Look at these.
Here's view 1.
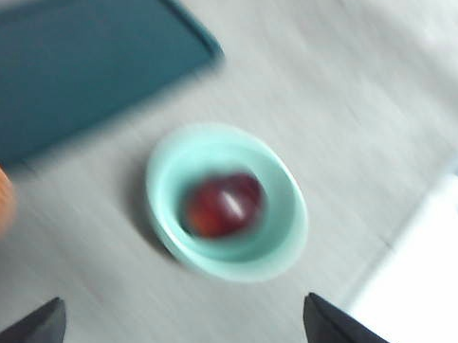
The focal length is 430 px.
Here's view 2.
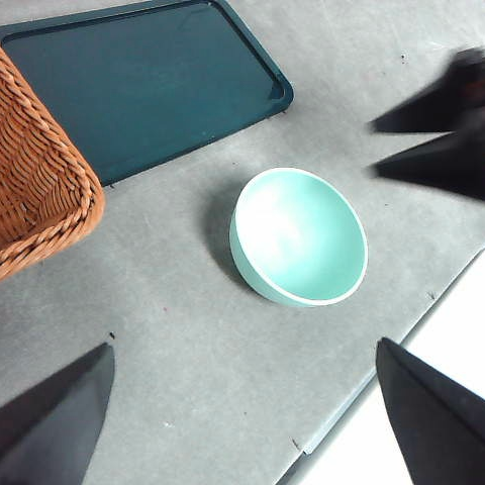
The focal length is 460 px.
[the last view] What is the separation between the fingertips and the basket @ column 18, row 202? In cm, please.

26.6 cm.

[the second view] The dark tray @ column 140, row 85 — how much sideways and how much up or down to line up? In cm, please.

10.0 cm to the left and 5.9 cm up.

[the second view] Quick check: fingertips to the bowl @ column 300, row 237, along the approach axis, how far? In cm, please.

30.3 cm.

